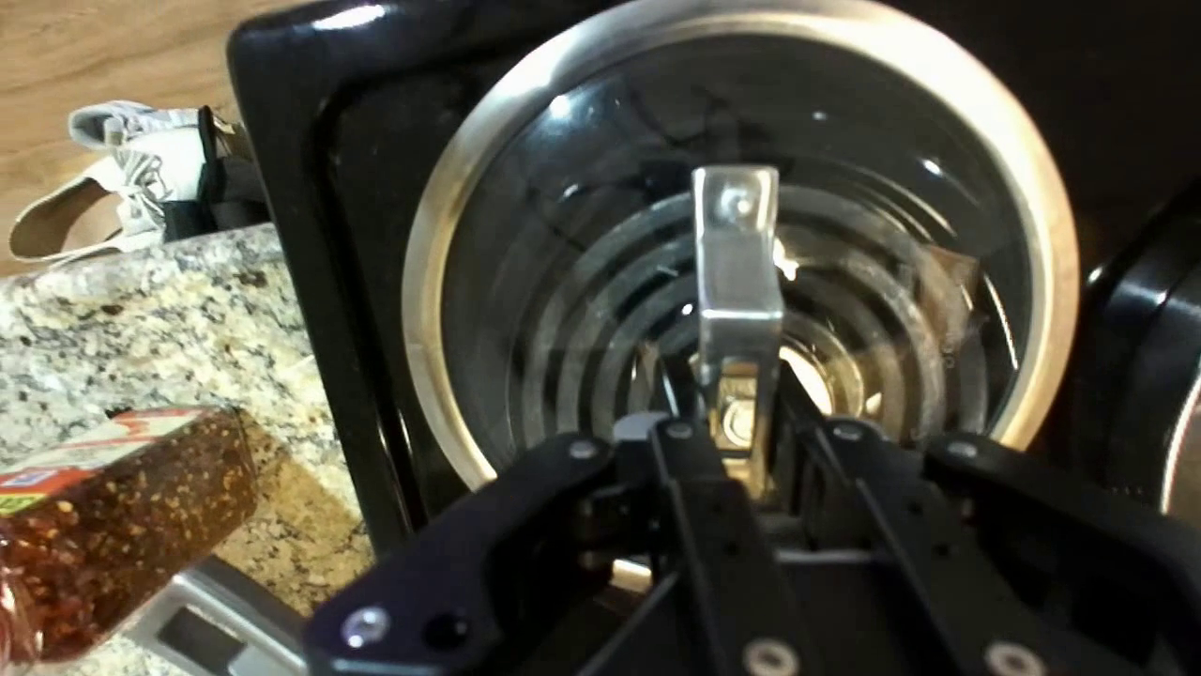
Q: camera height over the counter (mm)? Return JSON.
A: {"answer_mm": 280}
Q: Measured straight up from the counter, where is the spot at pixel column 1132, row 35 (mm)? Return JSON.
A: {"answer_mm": 47}
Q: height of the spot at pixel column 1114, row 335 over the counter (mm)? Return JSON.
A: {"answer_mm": 45}
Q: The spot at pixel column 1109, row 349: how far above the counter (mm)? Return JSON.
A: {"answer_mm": 46}
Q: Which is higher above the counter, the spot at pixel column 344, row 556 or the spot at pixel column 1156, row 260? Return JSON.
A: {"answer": "spot at pixel column 1156, row 260"}
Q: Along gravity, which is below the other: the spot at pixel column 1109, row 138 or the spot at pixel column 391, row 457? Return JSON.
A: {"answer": "spot at pixel column 1109, row 138"}
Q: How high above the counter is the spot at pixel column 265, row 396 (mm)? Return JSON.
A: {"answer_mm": 0}
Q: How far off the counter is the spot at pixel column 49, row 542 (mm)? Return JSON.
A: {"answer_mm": 101}
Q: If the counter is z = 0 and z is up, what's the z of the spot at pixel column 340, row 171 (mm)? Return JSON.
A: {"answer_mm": 57}
